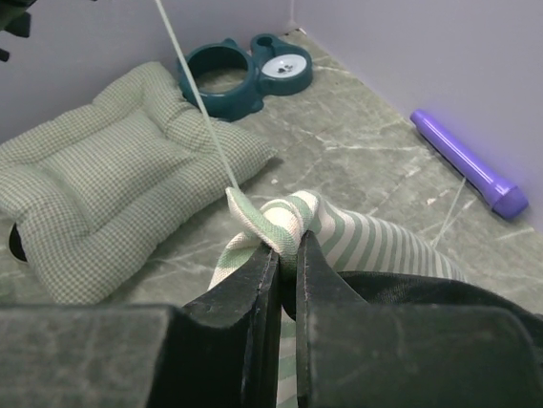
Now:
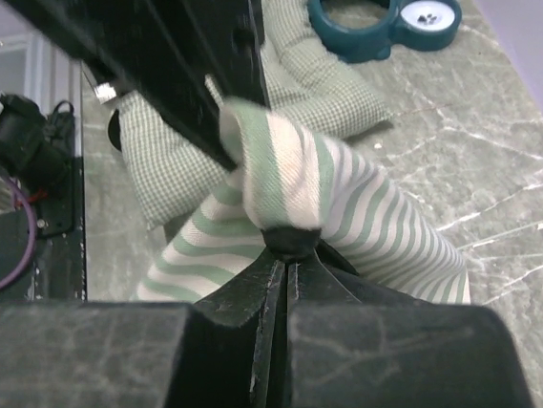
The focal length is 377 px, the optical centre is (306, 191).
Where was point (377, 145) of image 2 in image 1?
[273, 181]
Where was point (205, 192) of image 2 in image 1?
[121, 270]
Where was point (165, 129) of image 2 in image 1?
[67, 224]
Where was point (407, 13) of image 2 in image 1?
[268, 69]
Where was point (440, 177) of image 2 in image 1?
[335, 189]
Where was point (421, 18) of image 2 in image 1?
[280, 70]
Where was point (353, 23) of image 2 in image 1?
[225, 89]
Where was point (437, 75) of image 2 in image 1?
[307, 109]
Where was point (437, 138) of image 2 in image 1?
[323, 158]
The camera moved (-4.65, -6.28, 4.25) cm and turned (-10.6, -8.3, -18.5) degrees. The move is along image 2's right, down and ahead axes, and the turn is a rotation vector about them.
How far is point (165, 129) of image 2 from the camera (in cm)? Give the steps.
Match in image 1: (67, 224)
Lens distortion: small
With the camera's turn undone = (67, 224) rotated by (10.6, 8.3, 18.5) degrees = (146, 90)
Disparity in y = 90 − 129 = -39 px
Pixels from centre = 90 − 191 = -101 px
Depth = (focal length × move down − pixels from centre × move ahead) ÷ disparity = (377 × (-6.28) − (-101) × 4.25) ÷ (-39) = (-2367.56 − (-429.25)) ÷ (-39) = -1938.31 ÷ (-39) = 49.7 cm
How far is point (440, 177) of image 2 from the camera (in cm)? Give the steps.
Match in image 1: (335, 189)
Lens distortion: small
With the camera's turn undone = (335, 189) rotated by (10.6, 8.3, 18.5) degrees = (402, 137)
Disparity in y = 137 − 177 = -40 px
Pixels from centre = 137 − 191 = -54 px
Depth = (focal length × move down − pixels from centre × move ahead) ÷ disparity = (377 × (-6.28) − (-54) × 4.25) ÷ (-40) = (-2367.56 − (-229.5)) ÷ (-40) = -2138.06 ÷ (-40) = 53.5 cm
